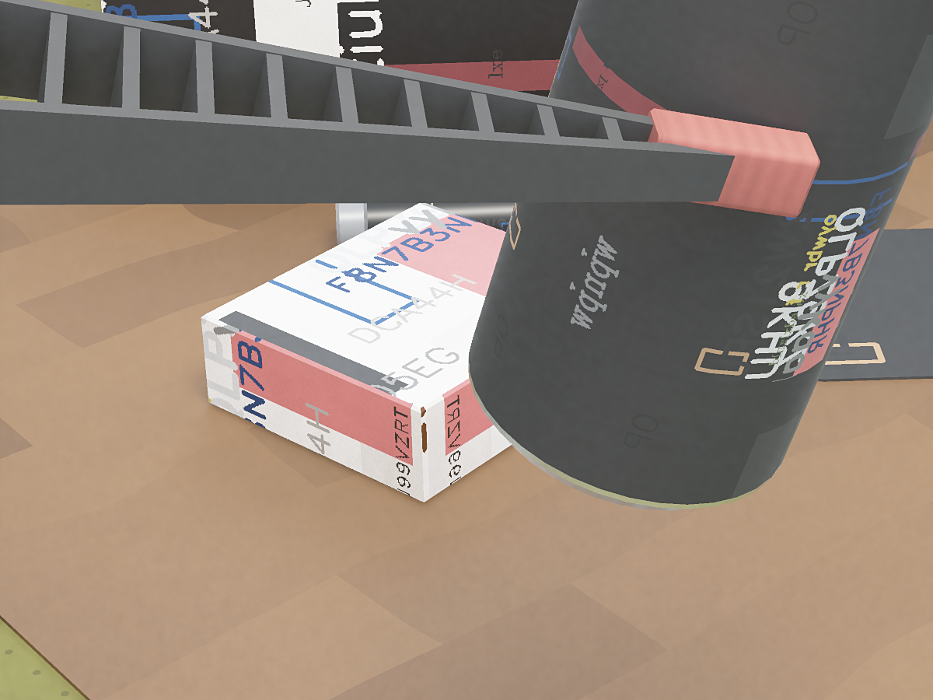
Query: distance camera the box at x=368, y=351
Give it in metres.
Result: Approx. 0.537 m
Query: For this image, determine the depth of point x=80, y=162. Give it in metres.
Result: Approx. 0.248 m
Query: I want to know how far point x=851, y=316 is from the camera. Give it in metres.
Result: Approx. 0.601 m
